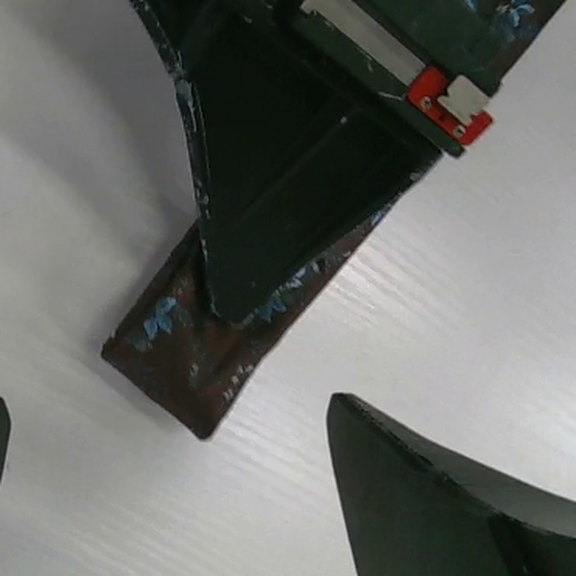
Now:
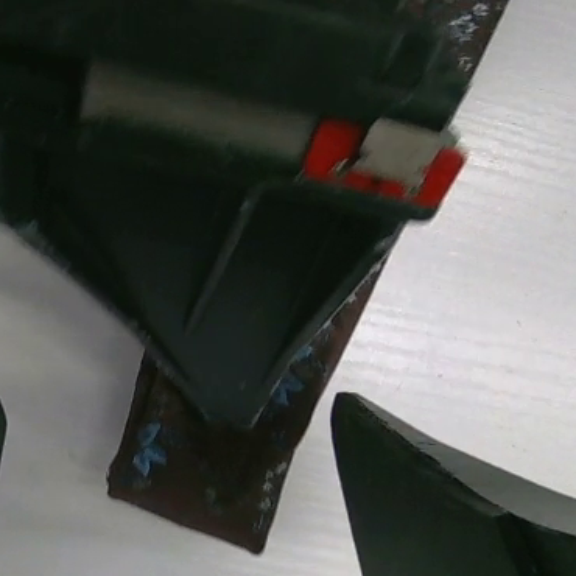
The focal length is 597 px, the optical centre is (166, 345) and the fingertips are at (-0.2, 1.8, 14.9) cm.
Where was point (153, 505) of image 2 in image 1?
[140, 369]
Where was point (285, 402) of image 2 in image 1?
[268, 319]
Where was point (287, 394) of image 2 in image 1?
[272, 313]
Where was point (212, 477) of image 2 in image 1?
[199, 356]
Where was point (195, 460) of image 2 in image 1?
[191, 339]
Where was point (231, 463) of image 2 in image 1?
[216, 350]
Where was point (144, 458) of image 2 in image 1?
[153, 324]
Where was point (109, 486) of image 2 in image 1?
[114, 341]
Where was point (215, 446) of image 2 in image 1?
[209, 333]
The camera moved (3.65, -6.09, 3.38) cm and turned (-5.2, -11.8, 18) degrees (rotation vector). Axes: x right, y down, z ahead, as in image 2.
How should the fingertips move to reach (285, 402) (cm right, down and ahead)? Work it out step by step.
Same point in image 1: (268, 319)
Lens distortion: small
Corrected for the turn = (268, 319) rotated by (5.2, 11.8, -18) degrees = (378, 209)
Disparity in y = 209 - 402 = -193 px
Pixels from centre = 209 - 345 = -136 px
Depth = (focal length * move down - pixels from centre * move ahead) / disparity = (597 * (-6.09) - (-136) * 3.38) / (-193) = (-3635.73 - (-459.68)) / (-193) = -3176.05 / (-193) = 16.5 cm
Right of the camera = (x - centre x) * depth / focal length = (285 - 166) * 16.5 / 597 = 3.3 cm
Down from the camera = (y - centre y) * depth / focal length = (402 - 345) * 16.5 / 597 = 1.6 cm
Offset = (right, down, depth) - fingertips = (3.3, 1.6, 16.5) - (-0.2, 1.8, 14.9) = (3.5, -0.2, 1.6) cm
If I closed now, would that point be between the fingertips? maybe
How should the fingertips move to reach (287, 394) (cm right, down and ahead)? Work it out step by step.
Same point in image 1: (272, 313)
Lens distortion: small
Corrected for the turn = (272, 313) rotated by (5.2, 11.8, -18) degrees = (380, 202)
Disparity in y = 202 - 394 = -192 px
Pixels from centre = 202 - 345 = -143 px
Depth = (focal length * move down - pixels from centre * move ahead) / disparity = (597 * (-6.09) - (-143) * 3.38) / (-192) = (-3635.73 - (-483.34)) / (-192) = -3152.39 / (-192) = 16.4 cm
Right of the camera = (x - centre x) * depth / focal length = (287 - 166) * 16.4 / 597 = 3.3 cm
Down from the camera = (y - centre y) * depth / focal length = (394 - 345) * 16.4 / 597 = 1.3 cm
Offset = (right, down, depth) - fingertips = (3.3, 1.3, 16.4) - (-0.2, 1.8, 14.9) = (3.5, -0.5, 1.5) cm
If I closed now, would that point be between the fingertips? maybe
